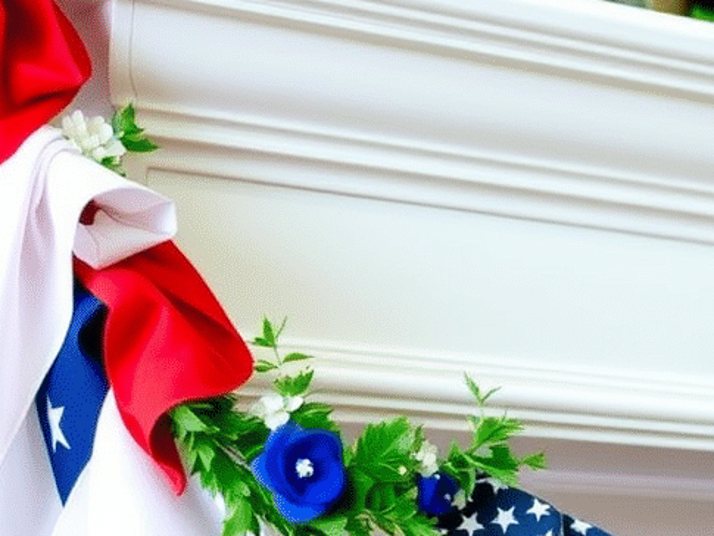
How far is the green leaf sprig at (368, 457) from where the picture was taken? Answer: 982 millimeters
